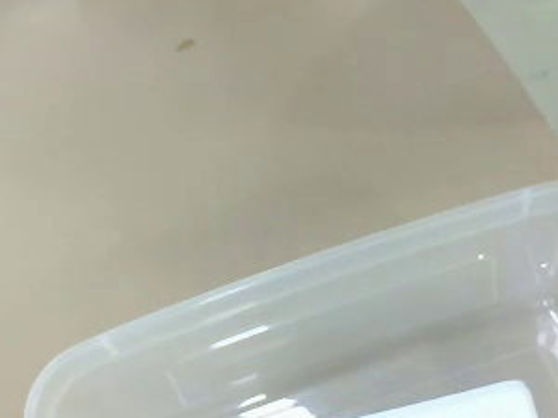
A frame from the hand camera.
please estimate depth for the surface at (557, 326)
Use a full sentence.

The camera sees the surface at (557, 326) at a depth of 38.6 centimeters.

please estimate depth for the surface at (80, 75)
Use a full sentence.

The camera sees the surface at (80, 75) at a depth of 59.4 centimeters.

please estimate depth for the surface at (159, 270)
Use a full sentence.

The camera sees the surface at (159, 270) at a depth of 46.2 centimeters.

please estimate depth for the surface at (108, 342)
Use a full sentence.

The camera sees the surface at (108, 342) at a depth of 32.3 centimeters.

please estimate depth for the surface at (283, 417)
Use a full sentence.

The camera sees the surface at (283, 417) at a depth of 38.9 centimeters.

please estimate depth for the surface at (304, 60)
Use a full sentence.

The camera sees the surface at (304, 60) at a depth of 55.1 centimeters.

